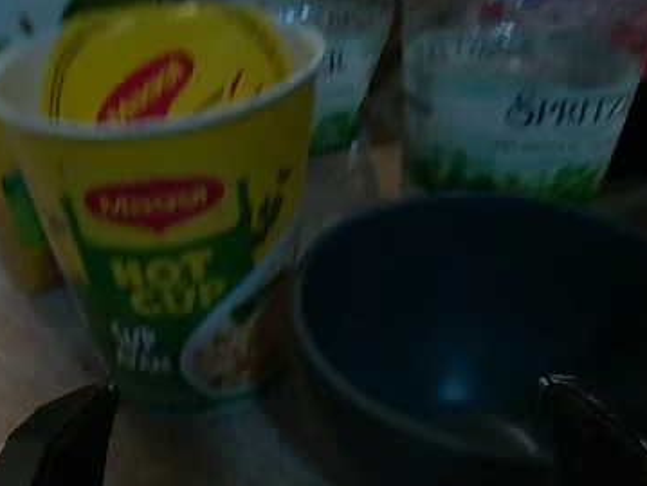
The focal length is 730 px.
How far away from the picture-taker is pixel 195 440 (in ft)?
0.738

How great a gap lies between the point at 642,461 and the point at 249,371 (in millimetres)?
158

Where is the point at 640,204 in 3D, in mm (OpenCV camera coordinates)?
(149, -18, 357)

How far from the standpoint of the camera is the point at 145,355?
21.3 cm

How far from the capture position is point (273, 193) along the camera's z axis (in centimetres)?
19.7

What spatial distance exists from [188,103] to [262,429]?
0.110 metres

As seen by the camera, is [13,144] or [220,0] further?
[220,0]

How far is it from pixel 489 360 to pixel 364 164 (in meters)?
0.100

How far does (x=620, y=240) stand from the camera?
0.212 metres

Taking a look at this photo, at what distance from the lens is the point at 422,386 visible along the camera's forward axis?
0.232 m

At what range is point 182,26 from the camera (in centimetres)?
23.7

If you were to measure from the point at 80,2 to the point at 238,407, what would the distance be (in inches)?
5.65

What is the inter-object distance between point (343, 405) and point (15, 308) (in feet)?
0.584

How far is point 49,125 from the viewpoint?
16.7 cm

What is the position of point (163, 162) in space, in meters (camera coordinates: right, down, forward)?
(-0.038, -0.019, 0.171)

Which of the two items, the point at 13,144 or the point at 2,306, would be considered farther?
the point at 2,306

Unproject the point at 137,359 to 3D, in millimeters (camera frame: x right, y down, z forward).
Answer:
(-56, 35, 214)

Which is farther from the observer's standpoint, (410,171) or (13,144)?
(410,171)

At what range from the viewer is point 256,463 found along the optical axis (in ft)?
0.717

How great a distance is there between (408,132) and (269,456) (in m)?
0.120

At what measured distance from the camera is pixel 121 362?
219 mm
